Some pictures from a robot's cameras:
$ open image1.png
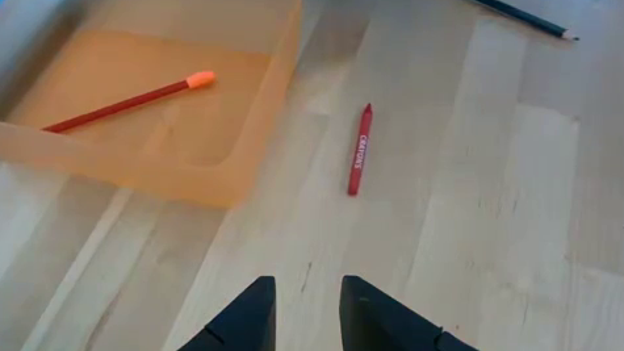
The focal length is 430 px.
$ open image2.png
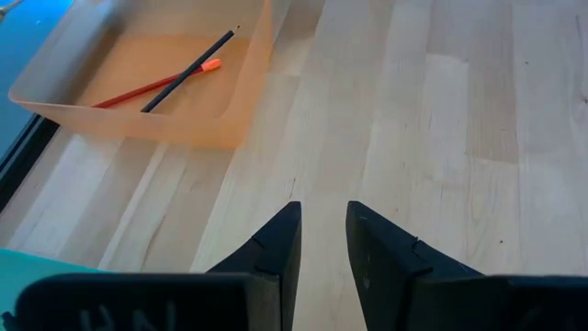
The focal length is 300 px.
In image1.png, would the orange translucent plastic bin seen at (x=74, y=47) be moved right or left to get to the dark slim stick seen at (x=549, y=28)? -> right
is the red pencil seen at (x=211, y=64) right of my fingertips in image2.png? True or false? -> False.
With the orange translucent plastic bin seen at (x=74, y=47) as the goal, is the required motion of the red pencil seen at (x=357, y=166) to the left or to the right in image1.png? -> left
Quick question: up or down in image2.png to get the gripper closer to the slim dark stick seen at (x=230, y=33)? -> up
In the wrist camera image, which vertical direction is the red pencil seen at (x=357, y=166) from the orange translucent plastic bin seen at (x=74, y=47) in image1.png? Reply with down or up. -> down
